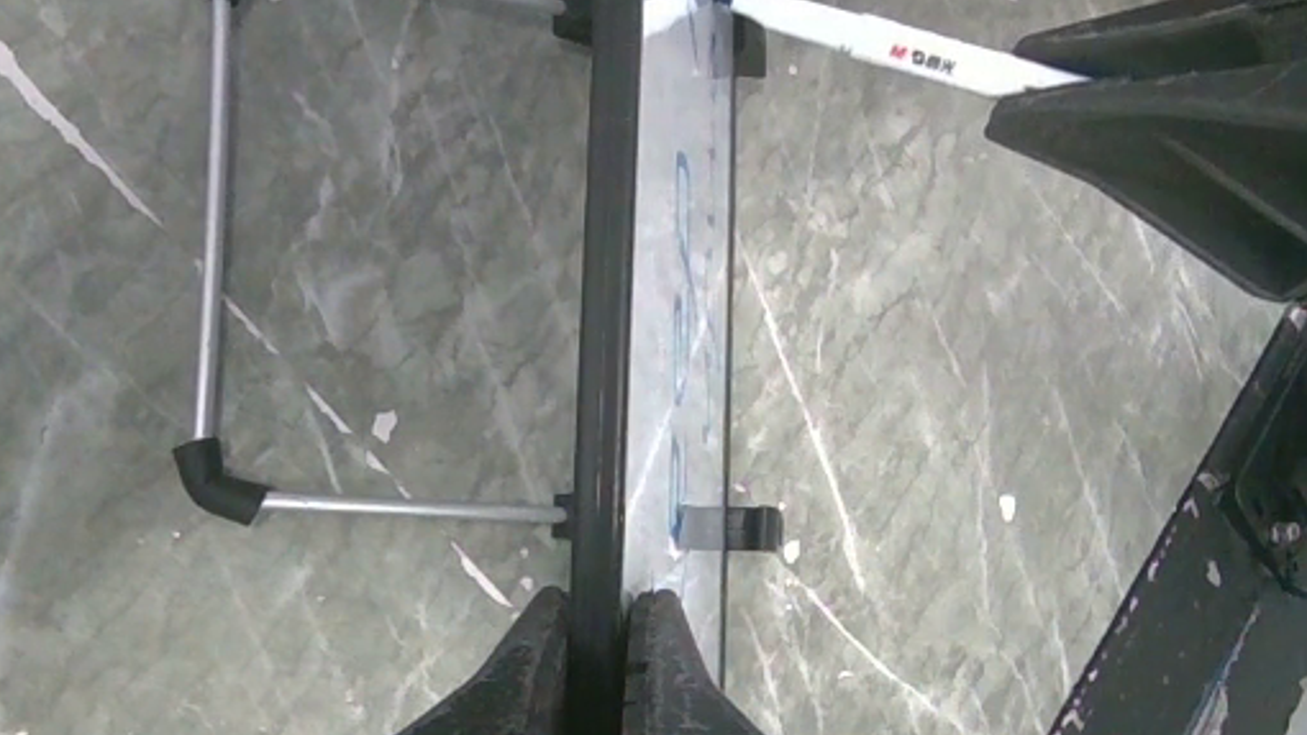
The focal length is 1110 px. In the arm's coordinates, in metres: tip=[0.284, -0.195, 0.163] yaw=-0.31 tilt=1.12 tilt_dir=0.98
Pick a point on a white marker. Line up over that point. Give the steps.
White marker: pixel (877, 42)
Spot straight below the gripper: (318, 625)
Gap right in the image ≈ 0.086 m
Gap up in the image ≈ 0.131 m
Image right, in the arm's axes = (cos(yaw), sin(yaw)) = (cos(-0.31), sin(-0.31)) = (0.952, -0.305)
Image up, in the arm's axes = (-sin(yaw), cos(yaw)) = (0.305, 0.952)
Move = gap right × image right + gap up × image up = 0.086 × (0.952, -0.305) + 0.131 × (0.305, 0.952) = (0.122, 0.098) m
New position = tip + move = (0.284, -0.195) + (0.122, 0.098) = (0.406, -0.097) m
Length of the move = √(0.122² + 0.098²) = 0.156 m
Lined up already (within 0.02 m)? 0.156 ≥ 0.02, so no
